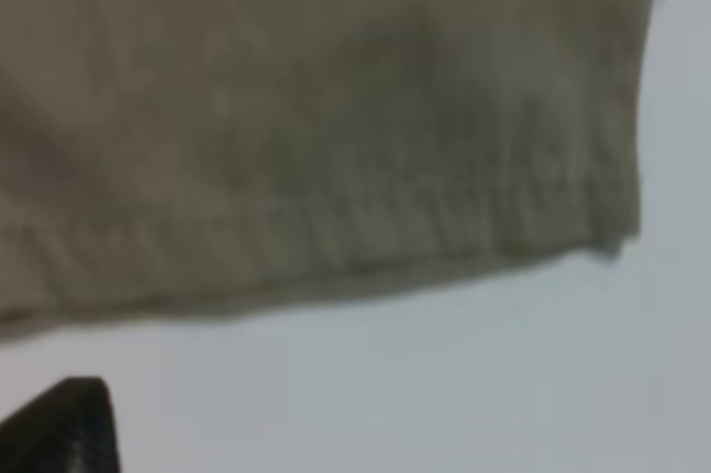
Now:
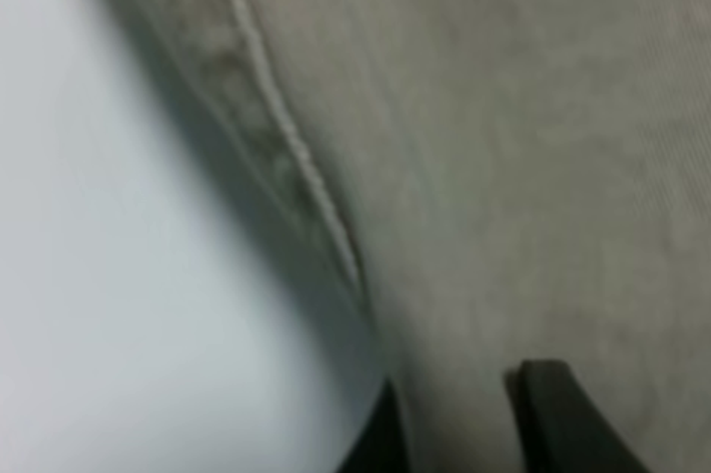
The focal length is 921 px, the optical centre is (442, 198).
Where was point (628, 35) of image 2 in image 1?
out of view
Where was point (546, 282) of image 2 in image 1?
[86, 35]
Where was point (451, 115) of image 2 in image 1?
out of view
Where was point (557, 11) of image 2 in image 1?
out of view
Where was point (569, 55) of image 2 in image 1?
out of view
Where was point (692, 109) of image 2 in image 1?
out of view
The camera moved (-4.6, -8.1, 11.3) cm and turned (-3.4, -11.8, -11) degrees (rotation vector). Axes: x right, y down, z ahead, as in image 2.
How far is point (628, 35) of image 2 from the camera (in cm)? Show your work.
Match in image 1: out of view, so can't triangulate
Estimated depth ≈ 14.0 cm
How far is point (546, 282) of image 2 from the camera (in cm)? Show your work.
Match in image 1: (86, 35)
Lens distortion: small
Without the rotation = (86, 35) rotated by (3.4, 11.8, 11) degrees = (327, -57)
Parallax in y = -57 − 282 = -339 px
Pixels from centre = -57 − 198 = -255 px
Depth = (focal length × move down − pixels from centre × move ahead) / parallax = (921 × (-8.1) − (-255) × 11.3) / (-339) = (-7460.1 − (-2881.5)) / (-339) = -4578.6 / (-339) = 13.5 cm
